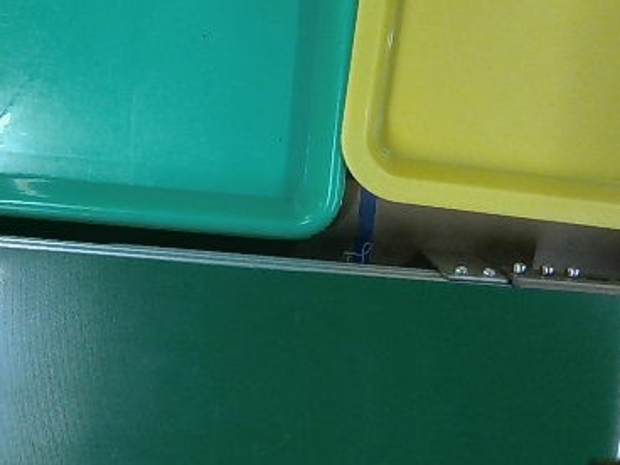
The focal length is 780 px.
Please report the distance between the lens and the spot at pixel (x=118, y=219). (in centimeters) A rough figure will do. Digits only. 44
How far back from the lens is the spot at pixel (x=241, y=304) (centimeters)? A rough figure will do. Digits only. 41
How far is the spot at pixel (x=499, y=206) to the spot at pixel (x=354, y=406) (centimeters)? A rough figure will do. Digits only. 14
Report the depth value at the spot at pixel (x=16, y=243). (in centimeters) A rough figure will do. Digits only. 40
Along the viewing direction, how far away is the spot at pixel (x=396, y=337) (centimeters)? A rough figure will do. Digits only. 41
